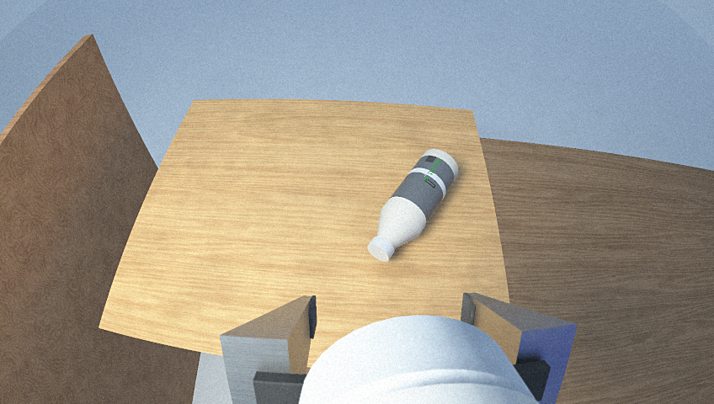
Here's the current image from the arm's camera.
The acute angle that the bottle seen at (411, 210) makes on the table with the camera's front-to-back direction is 32°.
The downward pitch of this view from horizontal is 54°.
